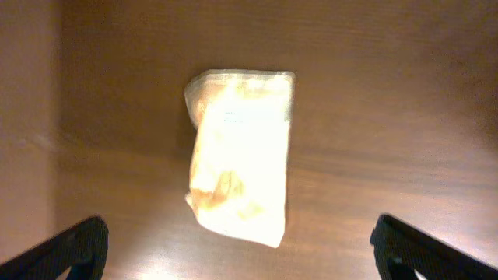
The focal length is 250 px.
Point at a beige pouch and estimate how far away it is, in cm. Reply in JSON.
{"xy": [239, 99], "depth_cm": 32.2}
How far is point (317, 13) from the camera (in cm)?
30.6
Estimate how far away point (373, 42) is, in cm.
30.1
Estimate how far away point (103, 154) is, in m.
0.361
